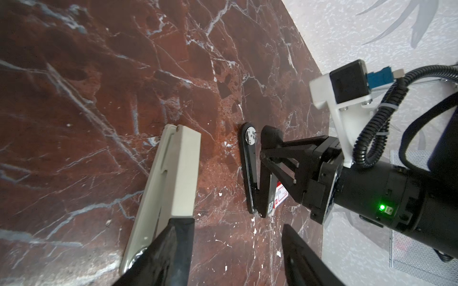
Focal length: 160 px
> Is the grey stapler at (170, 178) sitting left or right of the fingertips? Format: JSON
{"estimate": "left"}
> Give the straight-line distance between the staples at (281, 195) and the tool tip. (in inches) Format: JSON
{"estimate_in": 12.0}
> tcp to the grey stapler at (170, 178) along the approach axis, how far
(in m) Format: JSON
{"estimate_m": 0.059}
